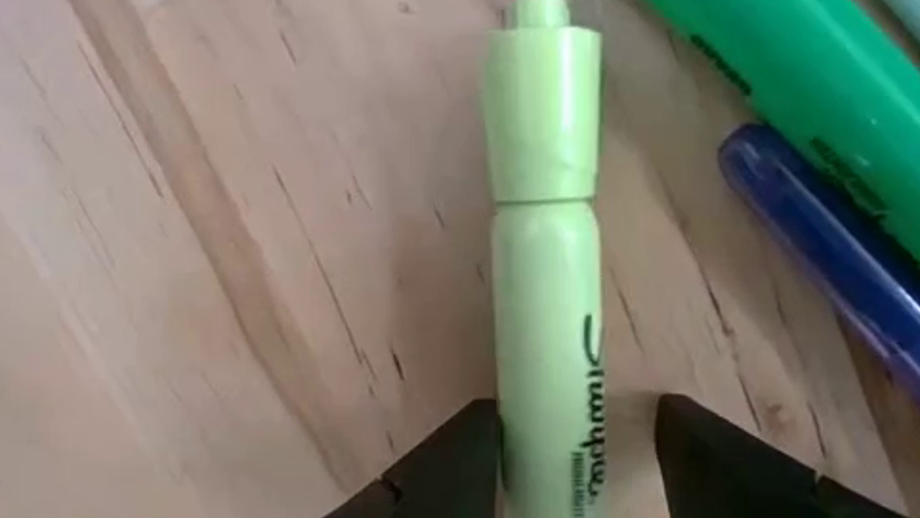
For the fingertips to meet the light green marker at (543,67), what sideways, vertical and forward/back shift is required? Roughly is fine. Shift 9mm to the left, 58mm up and 13mm back.
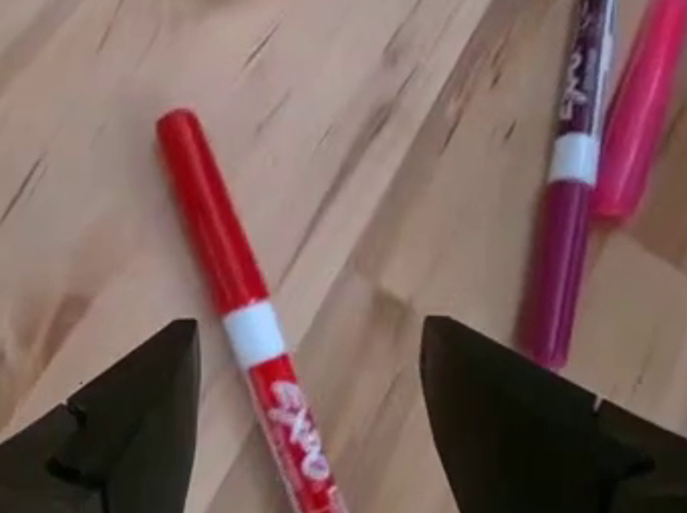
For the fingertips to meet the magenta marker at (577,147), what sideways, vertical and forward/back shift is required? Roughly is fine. Shift 70mm to the right, 18mm up and 66mm forward.
